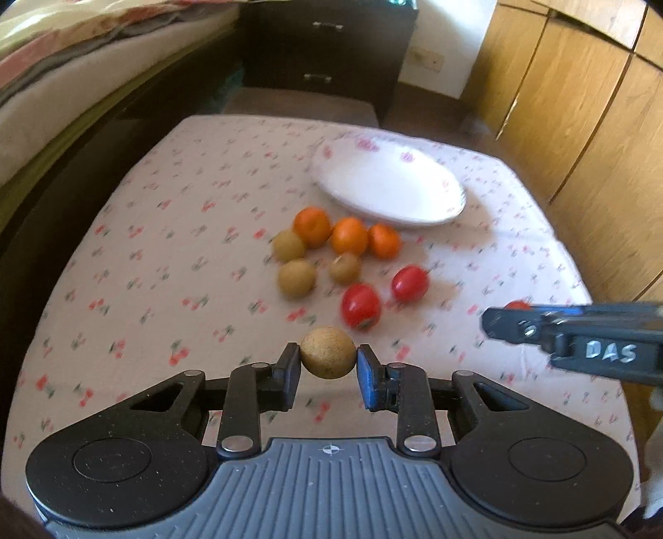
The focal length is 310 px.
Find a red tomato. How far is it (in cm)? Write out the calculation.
Pixel: (360, 306)
Edge pixels: (361, 283), (361, 330)
Apparent size = 330 − 283 = 47 px
Actual size ≈ 3.3 cm
Distance from the camera = focal length × actual size ÷ apparent size = 310 × 3.3 ÷ 47 = 21.8 cm
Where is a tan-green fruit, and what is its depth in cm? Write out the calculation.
Pixel: (327, 350)
Edge pixels: (328, 326), (328, 379)
Apparent size = 379 − 326 = 53 px
Actual size ≈ 2.6 cm
Distance from the camera = focal length × actual size ÷ apparent size = 310 × 2.6 ÷ 53 = 15.2 cm
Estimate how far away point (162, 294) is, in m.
0.21
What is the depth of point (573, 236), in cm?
66.9
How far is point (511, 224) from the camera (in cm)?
36.4
